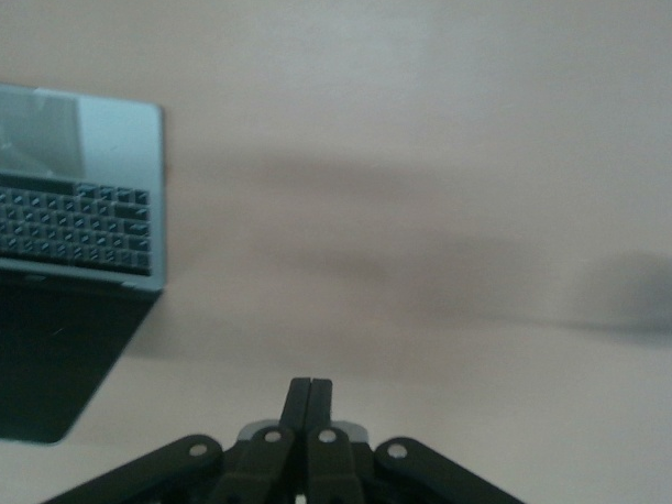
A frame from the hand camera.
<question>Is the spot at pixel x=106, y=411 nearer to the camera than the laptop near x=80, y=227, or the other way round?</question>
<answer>laptop near x=80, y=227</answer>
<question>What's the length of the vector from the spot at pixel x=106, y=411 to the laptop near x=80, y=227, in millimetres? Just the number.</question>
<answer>265</answer>
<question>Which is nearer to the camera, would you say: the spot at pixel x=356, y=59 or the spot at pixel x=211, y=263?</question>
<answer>spot at pixel x=356, y=59</answer>
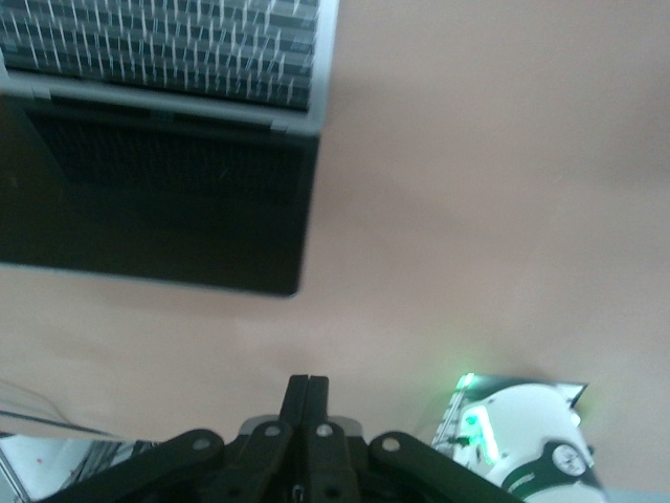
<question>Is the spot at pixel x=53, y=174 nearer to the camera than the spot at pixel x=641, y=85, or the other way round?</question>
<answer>spot at pixel x=53, y=174</answer>
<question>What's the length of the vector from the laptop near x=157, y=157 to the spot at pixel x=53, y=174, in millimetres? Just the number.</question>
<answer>77</answer>
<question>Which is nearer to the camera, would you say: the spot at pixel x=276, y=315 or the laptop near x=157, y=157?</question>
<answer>laptop near x=157, y=157</answer>
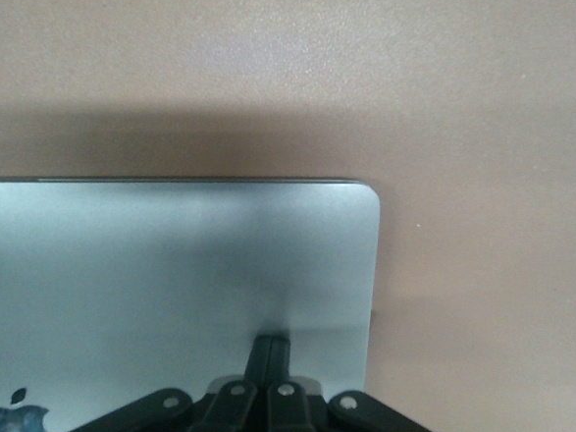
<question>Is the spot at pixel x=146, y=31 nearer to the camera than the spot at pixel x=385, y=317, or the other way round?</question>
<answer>spot at pixel x=146, y=31</answer>
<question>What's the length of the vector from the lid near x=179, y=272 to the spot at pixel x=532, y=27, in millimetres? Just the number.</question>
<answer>163</answer>
